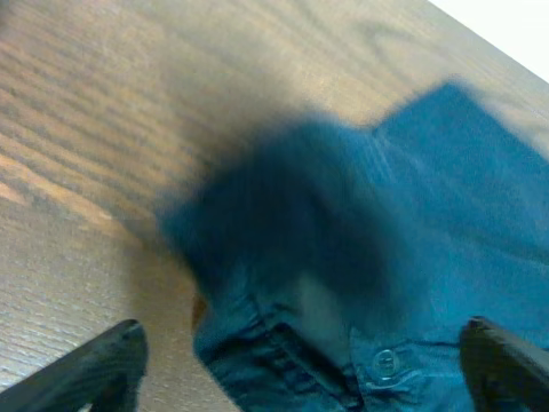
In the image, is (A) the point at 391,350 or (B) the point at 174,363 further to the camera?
(A) the point at 391,350

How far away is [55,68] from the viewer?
0.230 meters

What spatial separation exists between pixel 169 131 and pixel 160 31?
7.6 cm

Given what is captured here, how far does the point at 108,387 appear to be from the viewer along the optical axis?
0.272 ft

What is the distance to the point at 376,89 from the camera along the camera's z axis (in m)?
0.315

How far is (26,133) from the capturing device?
21.4cm

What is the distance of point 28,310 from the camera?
189 mm

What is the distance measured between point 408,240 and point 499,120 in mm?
190

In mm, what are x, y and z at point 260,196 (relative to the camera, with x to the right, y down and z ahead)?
(-9, -6, 248)

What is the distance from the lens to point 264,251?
238 mm

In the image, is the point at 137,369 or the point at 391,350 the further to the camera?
the point at 391,350

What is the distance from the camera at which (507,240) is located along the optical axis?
31.7cm

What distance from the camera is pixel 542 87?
1.347 feet

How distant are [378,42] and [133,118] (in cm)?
22.8

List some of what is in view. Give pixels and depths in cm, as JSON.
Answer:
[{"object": "button", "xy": [384, 363], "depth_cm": 24.3}]

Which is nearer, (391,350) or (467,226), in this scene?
(391,350)

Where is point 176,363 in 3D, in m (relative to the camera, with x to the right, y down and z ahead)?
(-0.052, 0.084, 0.202)

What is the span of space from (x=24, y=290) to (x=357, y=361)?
0.191 m
